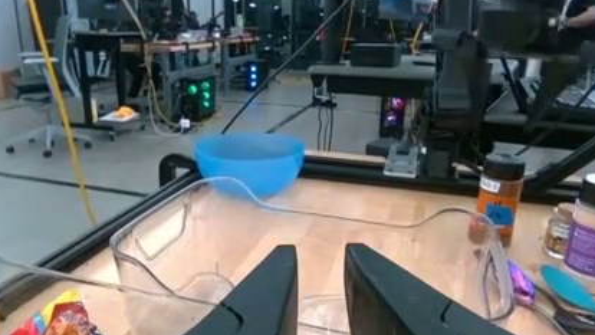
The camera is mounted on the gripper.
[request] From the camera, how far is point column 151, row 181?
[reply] Close to 315 cm.
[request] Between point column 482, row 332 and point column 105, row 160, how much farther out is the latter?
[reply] Point column 105, row 160 is farther by 348 cm.
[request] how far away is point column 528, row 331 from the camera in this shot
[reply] Approximately 40 cm.
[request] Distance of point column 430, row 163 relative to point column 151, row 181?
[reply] About 270 cm, straight-line.
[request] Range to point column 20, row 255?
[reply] Maybe 211 cm.
